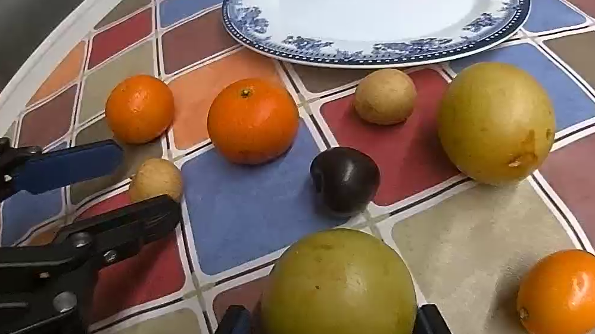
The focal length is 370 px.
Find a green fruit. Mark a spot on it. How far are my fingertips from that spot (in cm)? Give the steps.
Where the fingertips would meet: at (335, 315), depth: about 12.9 cm
Green fruit: at (339, 306), depth: about 9.0 cm
Ahead = object depth - fingertip depth = 9.0 - 12.9 = -3.9 cm
Right of the fingertips: about 0.1 cm
Down from the fingertips: about -1.4 cm
Distance = sqrt(ahead^2 + right^2 + down^2) = sqrt((-3.9)^2 + 0.1^2 + (-1.4)^2) = 4.1 cm
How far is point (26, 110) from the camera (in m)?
0.240
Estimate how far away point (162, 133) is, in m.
0.189
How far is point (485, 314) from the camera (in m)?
0.123
